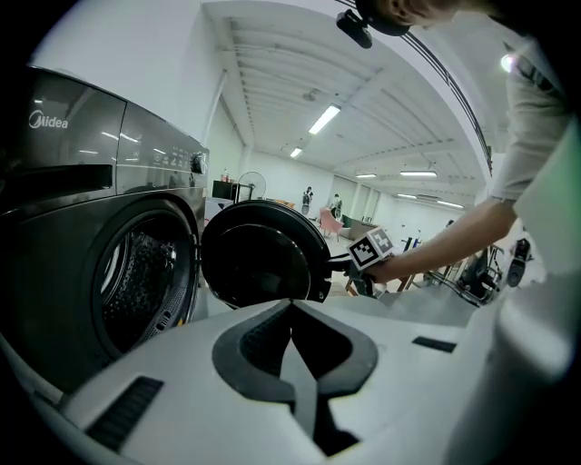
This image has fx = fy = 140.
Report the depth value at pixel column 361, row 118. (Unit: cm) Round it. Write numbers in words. two hundred fourteen centimetres
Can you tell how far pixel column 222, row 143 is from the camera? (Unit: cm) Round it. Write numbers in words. two hundred sixty-two centimetres
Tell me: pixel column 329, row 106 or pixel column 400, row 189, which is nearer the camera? pixel column 329, row 106
